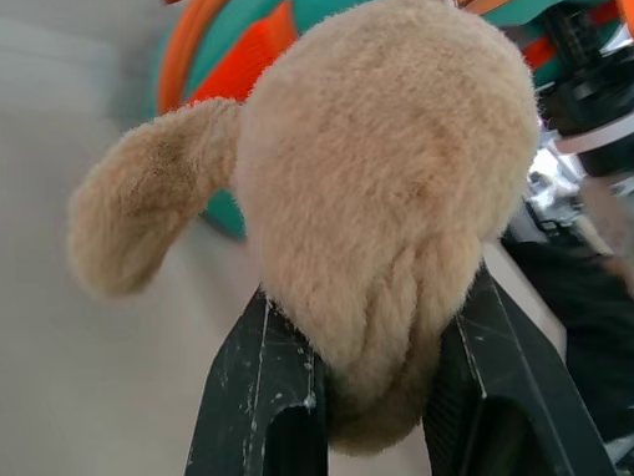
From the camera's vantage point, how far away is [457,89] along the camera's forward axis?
0.064 m

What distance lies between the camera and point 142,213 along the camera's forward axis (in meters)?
0.089

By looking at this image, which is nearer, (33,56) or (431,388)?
(431,388)

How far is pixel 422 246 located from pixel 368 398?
0.073 feet

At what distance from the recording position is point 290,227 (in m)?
0.064

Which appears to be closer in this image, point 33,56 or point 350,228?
point 350,228

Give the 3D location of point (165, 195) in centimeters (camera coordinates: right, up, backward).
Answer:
(-2.8, 0.8, -9.0)

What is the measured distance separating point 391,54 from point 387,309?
0.034m

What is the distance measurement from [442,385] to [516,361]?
0.39 inches

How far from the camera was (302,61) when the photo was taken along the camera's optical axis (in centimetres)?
6.8

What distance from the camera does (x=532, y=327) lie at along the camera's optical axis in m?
0.065

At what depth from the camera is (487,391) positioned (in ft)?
0.191

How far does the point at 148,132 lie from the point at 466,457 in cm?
7.5

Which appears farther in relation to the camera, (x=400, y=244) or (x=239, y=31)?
(x=239, y=31)

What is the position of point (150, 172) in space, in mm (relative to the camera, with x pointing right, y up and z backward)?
(-30, 12, -89)

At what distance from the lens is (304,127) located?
6.4 centimetres

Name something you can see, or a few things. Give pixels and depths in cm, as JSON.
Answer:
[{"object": "plush bear", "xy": [380, 166], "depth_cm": 6.1}]

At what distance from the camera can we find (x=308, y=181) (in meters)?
0.063
